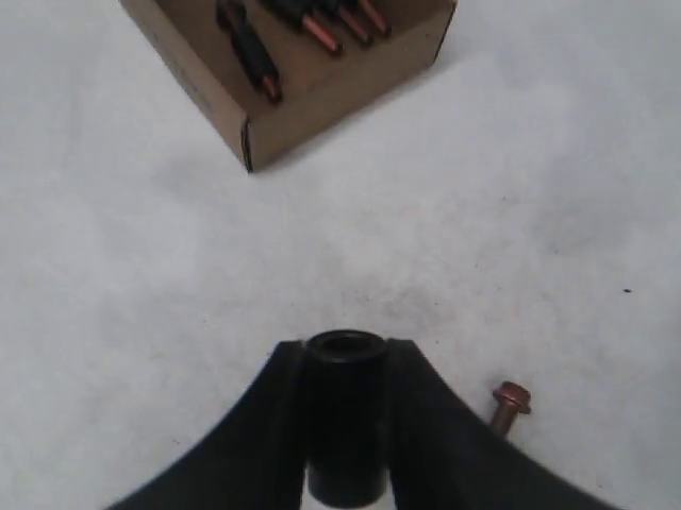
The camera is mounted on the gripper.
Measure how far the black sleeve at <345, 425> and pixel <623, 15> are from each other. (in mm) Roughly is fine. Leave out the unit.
381
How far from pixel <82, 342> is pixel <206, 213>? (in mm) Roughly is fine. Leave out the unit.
91
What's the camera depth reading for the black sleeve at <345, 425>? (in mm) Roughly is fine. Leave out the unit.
102
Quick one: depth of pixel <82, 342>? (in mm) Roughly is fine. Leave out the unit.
266
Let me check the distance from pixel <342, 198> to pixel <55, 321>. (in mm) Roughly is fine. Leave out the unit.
163
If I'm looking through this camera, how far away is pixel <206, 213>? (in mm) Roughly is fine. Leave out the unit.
296
